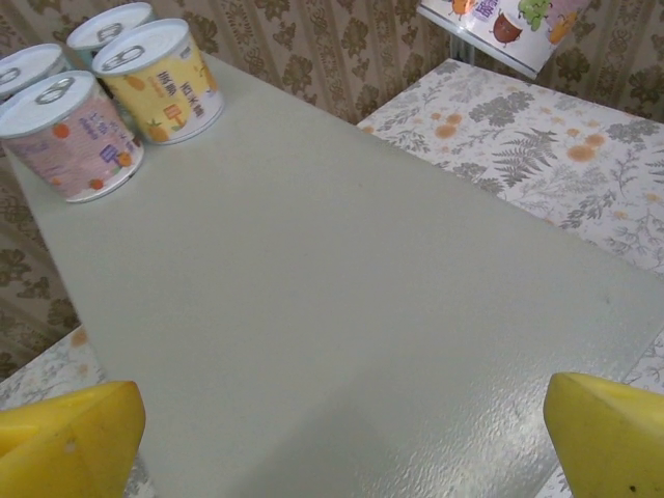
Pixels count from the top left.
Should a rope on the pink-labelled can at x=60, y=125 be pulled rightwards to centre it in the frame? Yes
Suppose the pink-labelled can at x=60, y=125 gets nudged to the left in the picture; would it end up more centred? No
